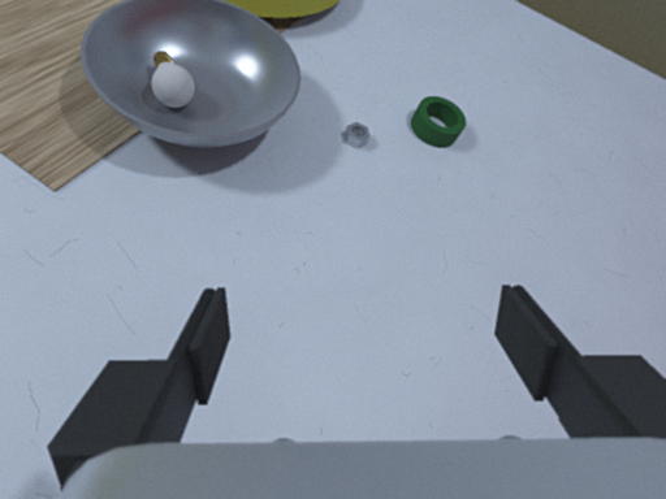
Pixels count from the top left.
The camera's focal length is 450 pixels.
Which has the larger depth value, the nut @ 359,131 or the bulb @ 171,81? the nut
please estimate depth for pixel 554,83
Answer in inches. about 20.7 in
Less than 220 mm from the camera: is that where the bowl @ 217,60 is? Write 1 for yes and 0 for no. 0
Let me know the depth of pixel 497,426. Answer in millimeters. about 298 mm
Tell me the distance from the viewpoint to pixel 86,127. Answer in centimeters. about 32.7 cm
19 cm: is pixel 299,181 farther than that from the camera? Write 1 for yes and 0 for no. 1
